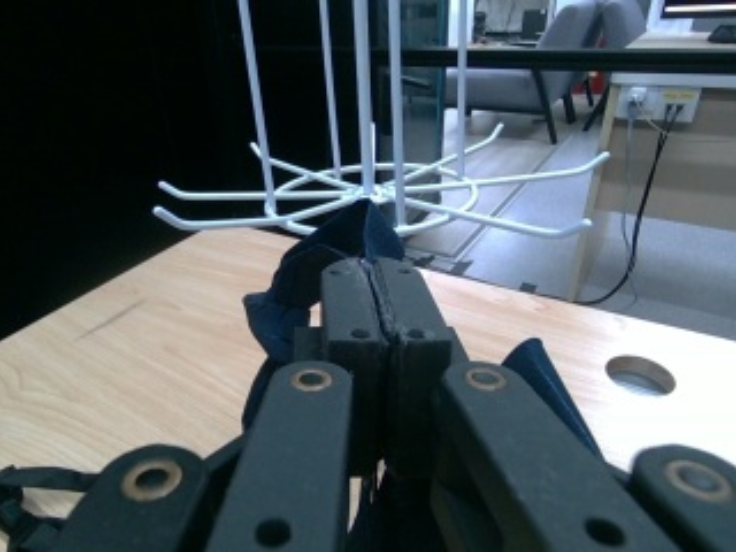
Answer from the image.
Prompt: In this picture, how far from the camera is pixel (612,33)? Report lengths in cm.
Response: 315.0 centimetres

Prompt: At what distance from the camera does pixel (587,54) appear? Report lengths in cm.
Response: 98.9 centimetres

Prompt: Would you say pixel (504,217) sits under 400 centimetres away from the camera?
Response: Yes

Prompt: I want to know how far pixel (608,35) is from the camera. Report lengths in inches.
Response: 125.0 inches

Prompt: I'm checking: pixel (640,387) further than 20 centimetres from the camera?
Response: Yes

